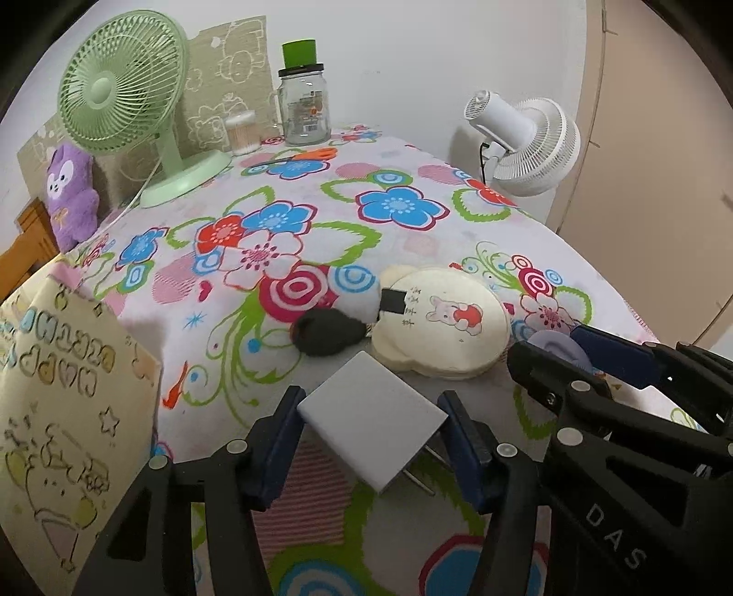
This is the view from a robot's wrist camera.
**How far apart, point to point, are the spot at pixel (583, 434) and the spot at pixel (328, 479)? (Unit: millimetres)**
99

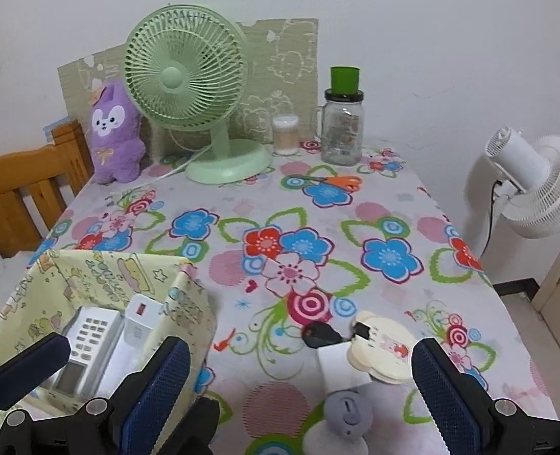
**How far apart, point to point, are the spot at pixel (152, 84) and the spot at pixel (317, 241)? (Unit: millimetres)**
347

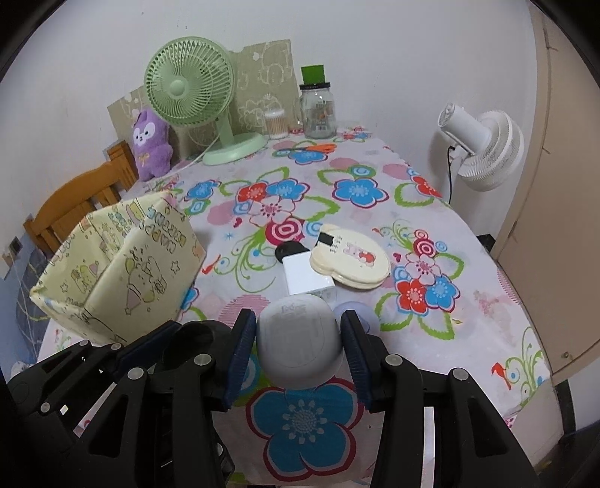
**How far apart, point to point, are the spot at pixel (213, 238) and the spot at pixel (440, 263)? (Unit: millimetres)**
278

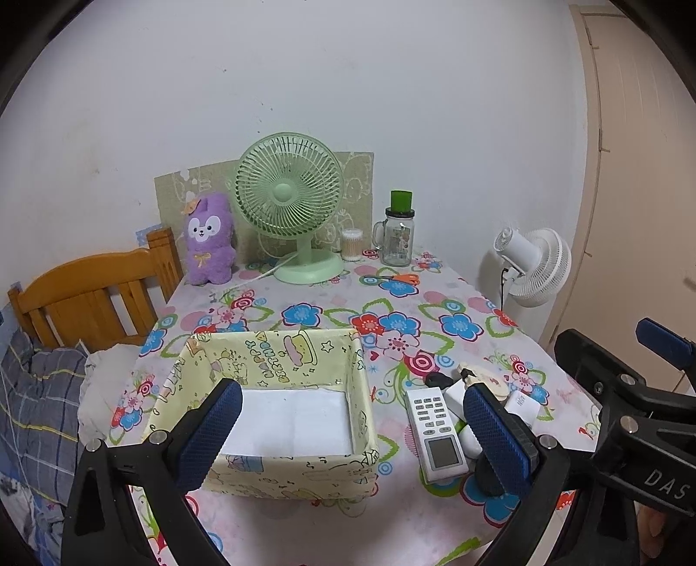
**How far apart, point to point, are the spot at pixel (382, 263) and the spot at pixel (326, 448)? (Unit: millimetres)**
514

